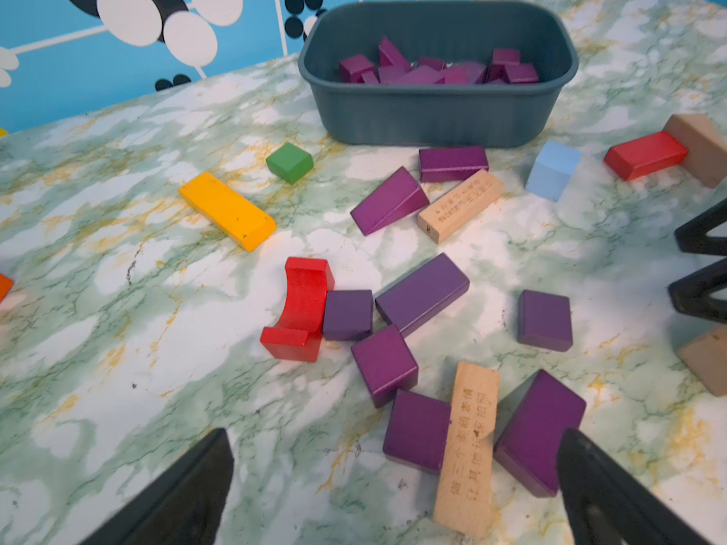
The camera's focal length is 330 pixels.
For the light-blue block @ (554, 168) to end up where the purple bar @ (428, 290) is, the camera-frame move is 10.4 centimeters to the left, 8.7 centimeters down and 3.7 centimeters back.
Which way the red block @ (650, 154) moves to reach the teal plastic bin @ (455, 32), left or right in the image: left.
Carrying the purple cube @ (415, 441) to the light-blue block @ (554, 168) means a horizontal move to the right in the frame.
Pushing the teal plastic bin @ (455, 32) to the purple cube @ (415, 441) moves it, in depth from the camera, closer
The way the purple cube @ (415, 441) must go, vertically in the frame, to land at the light-blue block @ (554, 168) is up.
